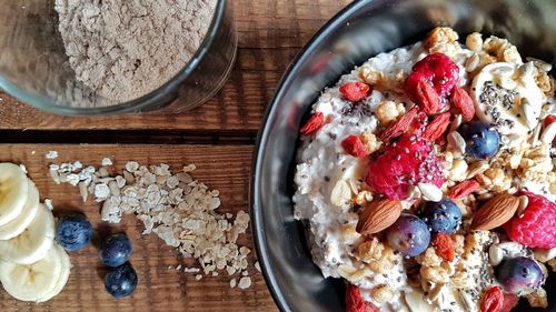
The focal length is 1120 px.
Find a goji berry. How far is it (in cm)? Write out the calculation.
Position in the image: (400, 126)
Opposite edges: (383, 140), (417, 111)
Span in pixels = √((417 - 383)² + (140 - 111)²) = 45 px
Actual span ≈ 1.5 cm
Depth = focal length × actual span / span in pixels = 1120 × 1.5 / 45 = 37.3 cm
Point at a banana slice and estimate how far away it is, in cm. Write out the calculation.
Position in the image: (508, 98)
Opposite edges: (486, 66), (530, 129)
Span in pixels = √((530 - 486)² + (129 - 66)²) = 77 px
Actual span ≈ 2.6 cm
Depth = focal length × actual span / span in pixels = 1120 × 2.6 / 77 = 37.8 cm
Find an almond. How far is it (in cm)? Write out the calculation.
Position in the image: (495, 212)
Opposite edges: (472, 228), (518, 199)
Span in pixels = √((518 - 472)² + (228 - 199)²) = 54 px
Actual span ≈ 1.8 cm
Depth = focal length × actual span / span in pixels = 1120 × 1.8 / 54 = 37.3 cm
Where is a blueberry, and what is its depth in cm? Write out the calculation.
Position in the image: (519, 274)
Opposite edges: (495, 273), (545, 277)
Span in pixels = √((545 - 495)² + (277 - 273)²) = 50 px
Actual span ≈ 1.7 cm
Depth = focal length × actual span / span in pixels = 1120 × 1.7 / 50 = 38.1 cm
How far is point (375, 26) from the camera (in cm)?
39.3
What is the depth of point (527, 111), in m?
0.373
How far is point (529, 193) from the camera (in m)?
0.377
